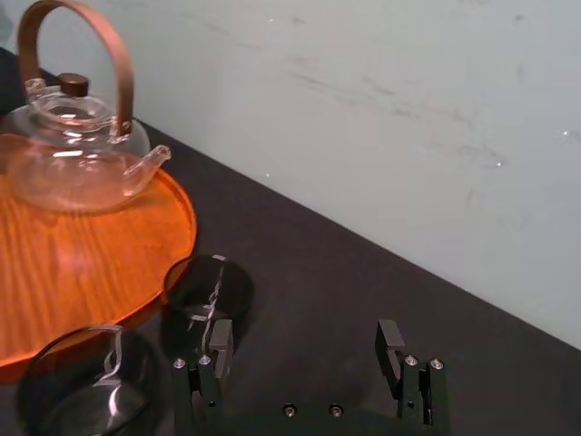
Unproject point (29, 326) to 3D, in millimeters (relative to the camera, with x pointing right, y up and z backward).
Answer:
(-188, -74, -252)

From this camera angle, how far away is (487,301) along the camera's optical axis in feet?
1.50

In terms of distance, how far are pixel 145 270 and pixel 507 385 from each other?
1.167 ft

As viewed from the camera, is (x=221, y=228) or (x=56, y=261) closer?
(x=56, y=261)

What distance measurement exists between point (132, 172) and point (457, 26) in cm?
36.0

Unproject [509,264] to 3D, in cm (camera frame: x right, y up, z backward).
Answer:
(26.2, -5.0, -42.8)

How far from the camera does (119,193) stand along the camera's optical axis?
1.182 ft

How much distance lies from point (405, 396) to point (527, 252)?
35.6 cm

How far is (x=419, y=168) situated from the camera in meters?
0.43

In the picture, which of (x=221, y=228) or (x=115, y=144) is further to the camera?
(x=221, y=228)

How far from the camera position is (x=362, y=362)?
12.18 inches

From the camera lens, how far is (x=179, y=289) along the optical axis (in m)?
0.28

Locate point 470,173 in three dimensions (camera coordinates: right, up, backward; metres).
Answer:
(0.204, 0.058, -0.407)

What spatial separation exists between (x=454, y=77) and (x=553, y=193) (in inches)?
6.44

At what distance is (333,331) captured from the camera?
33.0 centimetres

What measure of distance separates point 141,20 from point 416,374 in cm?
59.8

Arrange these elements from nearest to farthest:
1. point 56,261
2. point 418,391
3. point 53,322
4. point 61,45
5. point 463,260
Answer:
point 418,391 < point 53,322 < point 56,261 < point 463,260 < point 61,45

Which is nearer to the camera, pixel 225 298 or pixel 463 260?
pixel 225 298

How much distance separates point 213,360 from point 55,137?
29.0 centimetres

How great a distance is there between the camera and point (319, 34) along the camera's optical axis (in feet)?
1.39

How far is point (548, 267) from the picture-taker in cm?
41.0

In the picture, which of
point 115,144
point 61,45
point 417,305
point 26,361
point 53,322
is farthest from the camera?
point 61,45

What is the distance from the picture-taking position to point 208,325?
23.4 centimetres
